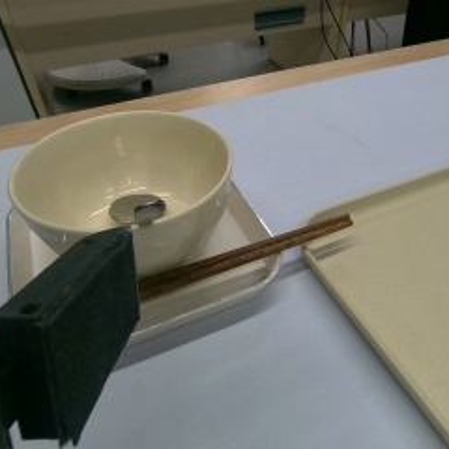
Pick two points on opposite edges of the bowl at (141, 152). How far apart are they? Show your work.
Actual size ≈ 12.0 cm
Edges: (23, 157), (223, 213)
Apparent size = √((223 − 23)² + (213 − 157)²) = 208 px
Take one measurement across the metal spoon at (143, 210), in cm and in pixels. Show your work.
Actual size ≈ 3.7 cm
Edges: (109, 210), (165, 210)
Apparent size = 165 − 109 = 56 px
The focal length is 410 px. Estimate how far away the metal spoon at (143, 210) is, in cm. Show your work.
Distance from the camera = focal length × actual size / apparent size = 410 × 3.7 / 56 = 27.1 cm
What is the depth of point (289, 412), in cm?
19.1
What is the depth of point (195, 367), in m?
0.208
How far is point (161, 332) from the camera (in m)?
0.214
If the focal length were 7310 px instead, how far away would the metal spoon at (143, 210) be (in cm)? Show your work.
Distance from the camera = focal length × actual size / apparent size = 7310 × 3.7 / 56 = 483.0 cm
